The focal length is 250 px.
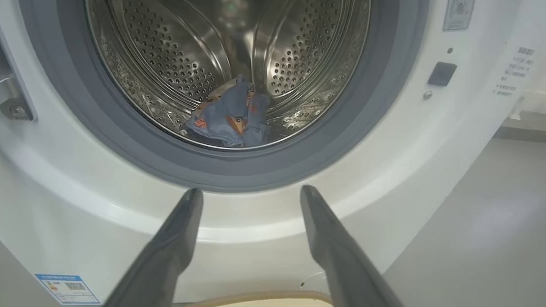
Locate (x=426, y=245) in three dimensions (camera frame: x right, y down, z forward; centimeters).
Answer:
(39.0, 23.4, 63.3)

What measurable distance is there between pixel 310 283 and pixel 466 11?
0.42 metres

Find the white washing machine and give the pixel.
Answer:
[63, 216]

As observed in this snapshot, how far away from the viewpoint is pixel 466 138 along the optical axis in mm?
270

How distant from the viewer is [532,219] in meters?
0.77

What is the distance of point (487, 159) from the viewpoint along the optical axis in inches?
40.41

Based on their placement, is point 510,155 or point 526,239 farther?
point 510,155

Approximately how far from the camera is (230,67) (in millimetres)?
497

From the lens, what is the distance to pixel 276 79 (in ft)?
1.74

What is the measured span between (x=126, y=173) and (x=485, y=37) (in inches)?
14.52

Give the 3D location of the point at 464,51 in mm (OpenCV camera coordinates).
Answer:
(177, -95, 227)

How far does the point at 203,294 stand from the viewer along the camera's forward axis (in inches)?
15.93

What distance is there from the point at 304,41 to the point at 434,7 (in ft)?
1.04

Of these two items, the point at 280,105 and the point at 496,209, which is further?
the point at 496,209

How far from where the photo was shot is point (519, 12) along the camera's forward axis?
19.3 cm

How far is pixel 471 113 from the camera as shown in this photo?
250mm

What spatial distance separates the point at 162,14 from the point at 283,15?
0.736 ft

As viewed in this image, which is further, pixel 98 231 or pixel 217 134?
pixel 217 134
